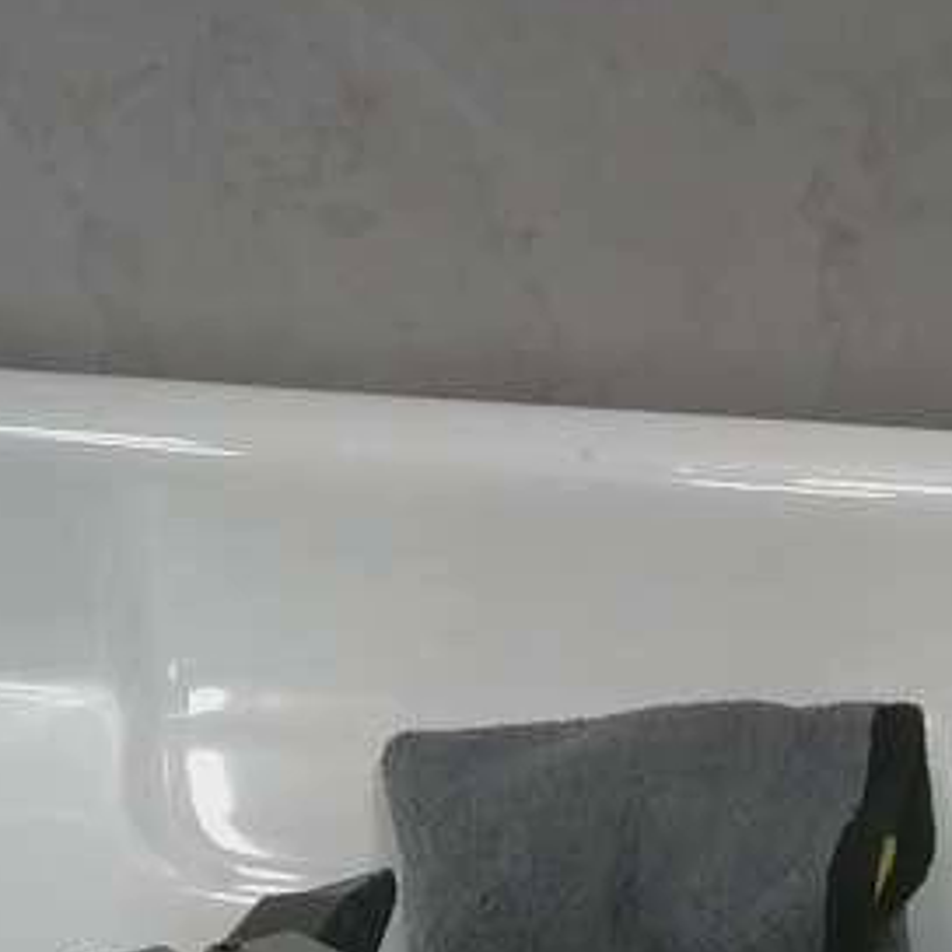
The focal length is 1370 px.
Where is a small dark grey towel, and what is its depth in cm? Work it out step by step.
Location: (708, 855)
Edges: (404, 859), (929, 859)
Size in the image = 929 - 404 = 525 px
Real size ≈ 9.4 cm
Distance = focal length × real size / size in the image = 1370 × 9.4 / 525 = 24.5 cm
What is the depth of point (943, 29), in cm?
26.0
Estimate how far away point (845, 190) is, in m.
0.28
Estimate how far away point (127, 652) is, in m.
0.30
